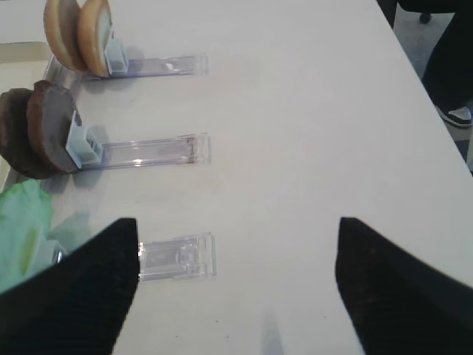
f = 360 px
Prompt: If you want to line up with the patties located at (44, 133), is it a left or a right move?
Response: left

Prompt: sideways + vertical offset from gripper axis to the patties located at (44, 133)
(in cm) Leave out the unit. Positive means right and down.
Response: (-16.8, 2.2)

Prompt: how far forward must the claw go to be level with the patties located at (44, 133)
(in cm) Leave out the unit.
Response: 20.3

